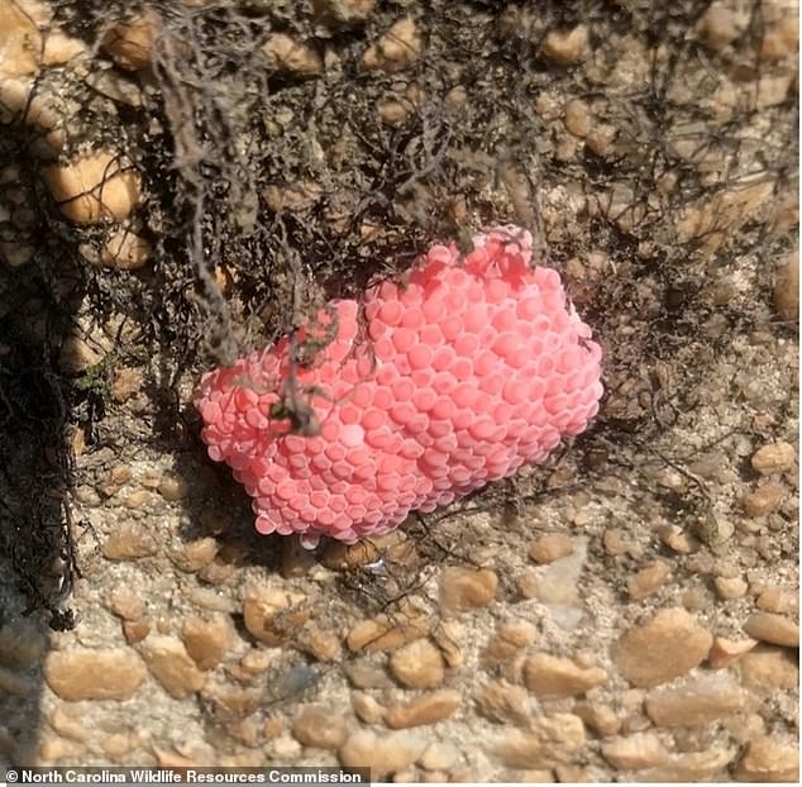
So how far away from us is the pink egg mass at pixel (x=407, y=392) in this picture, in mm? around 175mm
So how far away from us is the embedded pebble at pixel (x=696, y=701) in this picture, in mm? around 213mm
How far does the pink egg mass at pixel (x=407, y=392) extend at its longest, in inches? around 1.7in
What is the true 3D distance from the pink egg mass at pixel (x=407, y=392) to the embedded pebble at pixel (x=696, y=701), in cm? around 7.1cm
